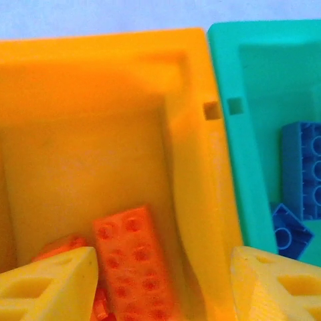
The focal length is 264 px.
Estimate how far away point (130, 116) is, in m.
0.171
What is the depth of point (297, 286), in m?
0.070
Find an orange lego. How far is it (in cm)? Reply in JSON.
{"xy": [133, 257], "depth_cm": 14.5}
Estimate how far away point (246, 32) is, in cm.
10.7
